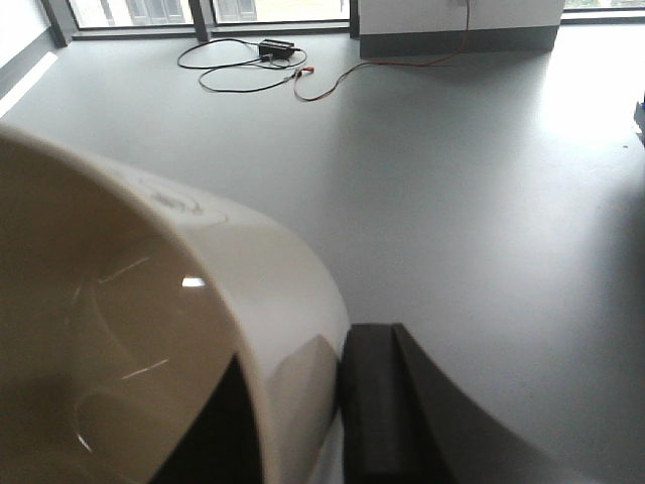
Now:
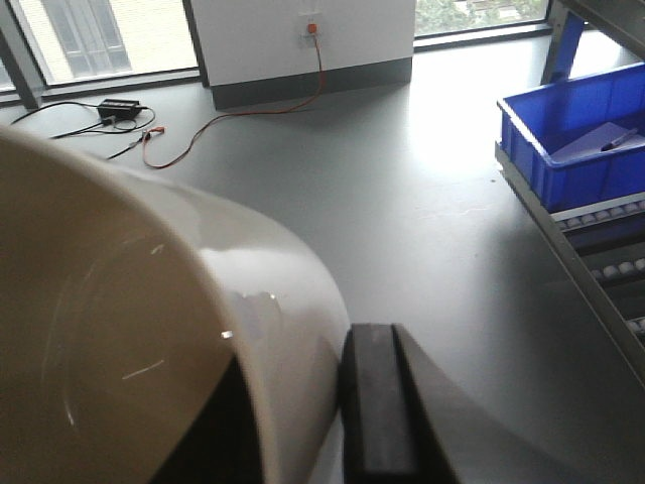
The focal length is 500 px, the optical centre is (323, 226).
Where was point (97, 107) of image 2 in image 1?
[258, 45]
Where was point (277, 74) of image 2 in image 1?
[423, 28]
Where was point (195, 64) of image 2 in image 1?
[346, 16]
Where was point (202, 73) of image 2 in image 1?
[352, 24]
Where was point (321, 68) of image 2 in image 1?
[468, 27]
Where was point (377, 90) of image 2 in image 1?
[520, 54]
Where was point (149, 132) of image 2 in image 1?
[301, 70]
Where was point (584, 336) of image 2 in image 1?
out of view
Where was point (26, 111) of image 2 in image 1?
[197, 43]
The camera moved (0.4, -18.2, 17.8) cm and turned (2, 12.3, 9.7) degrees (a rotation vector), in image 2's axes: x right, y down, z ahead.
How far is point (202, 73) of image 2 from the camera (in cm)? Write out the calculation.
Same point in image 1: (352, 24)
Lens distortion: small
Corrected for the turn = (352, 24) rotated by (-2, -12.3, -9.7) degrees = (211, 48)
Parallax in y = 48 - 73 = -25 px
Pixels from centre = 48 - 226 = -178 px
Depth = (focal length * move down - pixels from centre * move ahead) / parallax = (500 * (-18.2) - (-178) * 17.8) / (-25) = (-9100 - (-3168.4)) / (-25) = -5931.6 / (-25) = 237.3 cm
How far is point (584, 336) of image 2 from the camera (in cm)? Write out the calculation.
Same point in image 1: out of view, so can't triangulate
Estimated depth ~ 126.8 cm
